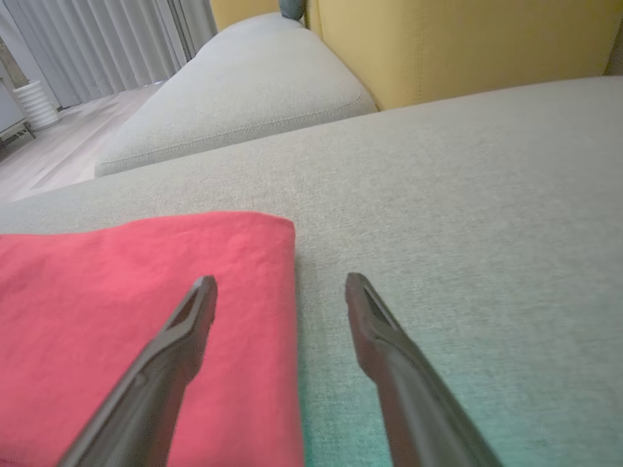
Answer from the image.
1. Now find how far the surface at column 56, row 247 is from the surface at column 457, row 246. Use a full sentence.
Measured point to point, the surface at column 457, row 246 and the surface at column 56, row 247 are 21.0 cm apart.
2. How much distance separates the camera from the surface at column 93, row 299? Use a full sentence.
Looking through the camera, the surface at column 93, row 299 is about 12.9 cm away.
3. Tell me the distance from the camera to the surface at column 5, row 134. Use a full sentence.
The range from the camera to the surface at column 5, row 134 is 221.4 cm.
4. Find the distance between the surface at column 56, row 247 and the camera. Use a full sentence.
Measured from the camera, the surface at column 56, row 247 is 14.9 cm away.
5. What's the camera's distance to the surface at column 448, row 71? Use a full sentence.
The surface at column 448, row 71 lies at roughly 49.0 cm from the camera.
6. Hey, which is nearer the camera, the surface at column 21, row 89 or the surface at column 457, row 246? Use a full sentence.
Looking at the surface at column 21, row 89 and the surface at column 457, row 246, what sits nearer the lens is the surface at column 457, row 246.
